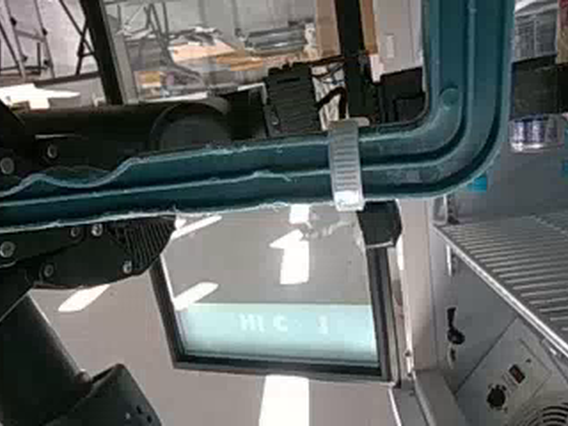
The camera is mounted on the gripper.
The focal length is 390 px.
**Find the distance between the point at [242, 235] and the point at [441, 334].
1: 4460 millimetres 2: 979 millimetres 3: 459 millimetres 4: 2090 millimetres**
3: 459 millimetres

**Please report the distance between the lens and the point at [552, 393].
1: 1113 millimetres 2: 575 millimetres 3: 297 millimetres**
2: 575 millimetres

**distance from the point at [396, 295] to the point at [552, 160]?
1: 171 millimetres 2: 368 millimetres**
2: 368 millimetres

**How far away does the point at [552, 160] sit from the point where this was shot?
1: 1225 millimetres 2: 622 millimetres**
2: 622 millimetres

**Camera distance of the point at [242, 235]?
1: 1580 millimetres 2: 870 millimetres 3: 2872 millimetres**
2: 870 millimetres

